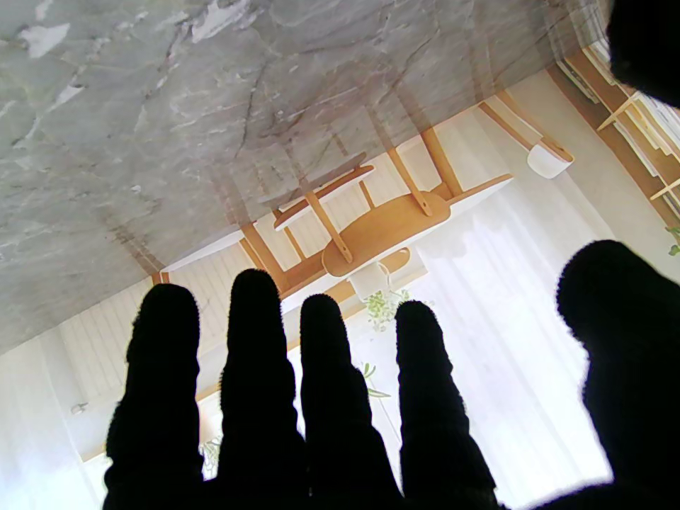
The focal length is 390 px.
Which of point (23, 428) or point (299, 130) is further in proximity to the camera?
point (23, 428)

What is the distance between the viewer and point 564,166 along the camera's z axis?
48.4cm

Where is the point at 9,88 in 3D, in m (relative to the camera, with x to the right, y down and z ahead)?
(-0.116, -0.058, 0.141)

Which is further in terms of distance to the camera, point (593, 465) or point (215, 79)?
point (593, 465)

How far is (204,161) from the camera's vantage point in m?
0.28

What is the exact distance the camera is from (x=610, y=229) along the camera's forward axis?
45.8 centimetres

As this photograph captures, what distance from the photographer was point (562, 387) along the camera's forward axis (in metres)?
0.43

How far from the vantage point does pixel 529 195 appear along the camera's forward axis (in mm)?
480

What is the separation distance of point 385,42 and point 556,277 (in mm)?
354

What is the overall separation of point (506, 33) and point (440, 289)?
0.893 feet

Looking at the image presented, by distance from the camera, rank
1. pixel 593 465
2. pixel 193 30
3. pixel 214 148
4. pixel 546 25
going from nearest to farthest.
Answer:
pixel 193 30
pixel 214 148
pixel 546 25
pixel 593 465

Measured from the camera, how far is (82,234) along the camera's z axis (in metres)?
0.29

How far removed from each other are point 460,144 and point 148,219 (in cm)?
38.4

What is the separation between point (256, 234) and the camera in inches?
20.73

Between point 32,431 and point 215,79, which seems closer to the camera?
point 215,79

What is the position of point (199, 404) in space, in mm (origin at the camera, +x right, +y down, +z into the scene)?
(-176, 188, 497)

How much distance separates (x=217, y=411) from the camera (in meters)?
0.49

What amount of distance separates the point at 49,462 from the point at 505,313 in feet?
1.91

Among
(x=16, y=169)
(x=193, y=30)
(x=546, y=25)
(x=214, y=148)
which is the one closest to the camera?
(x=193, y=30)

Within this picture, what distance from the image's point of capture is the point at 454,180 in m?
0.49

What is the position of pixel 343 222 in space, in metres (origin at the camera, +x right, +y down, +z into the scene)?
(0.006, -0.042, 0.507)

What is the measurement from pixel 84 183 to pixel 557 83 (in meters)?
0.56

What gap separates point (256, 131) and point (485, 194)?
32.5 cm
